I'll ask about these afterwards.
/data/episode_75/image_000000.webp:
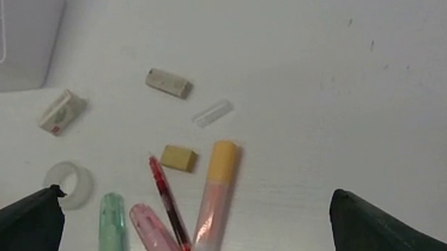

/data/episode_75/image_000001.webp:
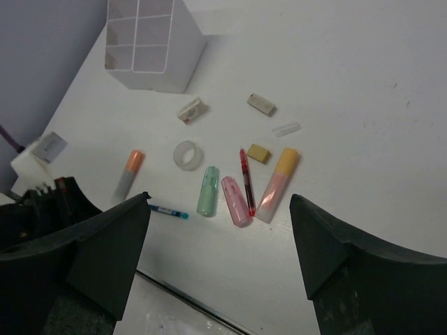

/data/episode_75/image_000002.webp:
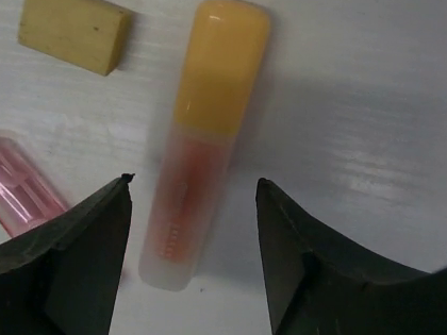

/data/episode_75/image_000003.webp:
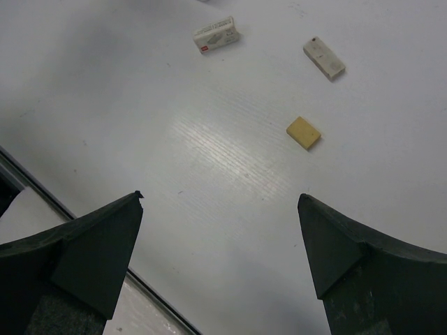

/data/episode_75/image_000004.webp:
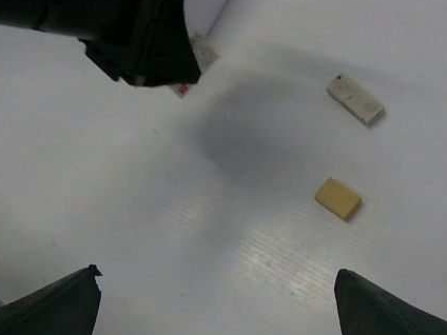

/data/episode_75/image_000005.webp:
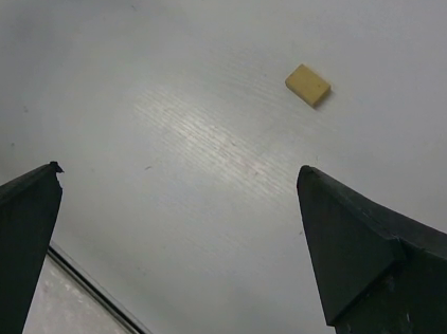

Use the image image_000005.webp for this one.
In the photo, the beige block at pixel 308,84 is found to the right of the gripper.
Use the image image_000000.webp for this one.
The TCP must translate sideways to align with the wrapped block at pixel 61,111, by 17.3 cm to the left.
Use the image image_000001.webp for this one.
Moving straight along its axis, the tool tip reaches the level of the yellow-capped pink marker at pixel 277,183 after 16.0 cm.
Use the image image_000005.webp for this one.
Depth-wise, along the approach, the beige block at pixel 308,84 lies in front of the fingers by 16.8 cm.
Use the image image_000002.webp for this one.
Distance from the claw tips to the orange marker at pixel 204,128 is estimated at 2.4 cm.
